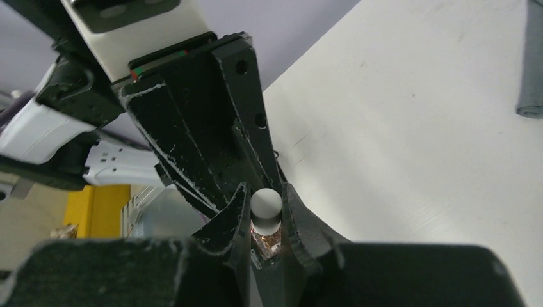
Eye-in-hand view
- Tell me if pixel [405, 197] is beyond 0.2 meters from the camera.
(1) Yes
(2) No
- (1) Yes
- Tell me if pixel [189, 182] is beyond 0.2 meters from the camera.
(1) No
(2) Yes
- (1) No
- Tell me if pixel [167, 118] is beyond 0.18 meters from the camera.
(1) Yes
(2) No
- (2) No
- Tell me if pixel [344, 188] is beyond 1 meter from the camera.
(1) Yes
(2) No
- (2) No
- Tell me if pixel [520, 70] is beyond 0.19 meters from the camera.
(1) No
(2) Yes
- (2) Yes
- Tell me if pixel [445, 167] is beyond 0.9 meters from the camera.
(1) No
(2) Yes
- (1) No
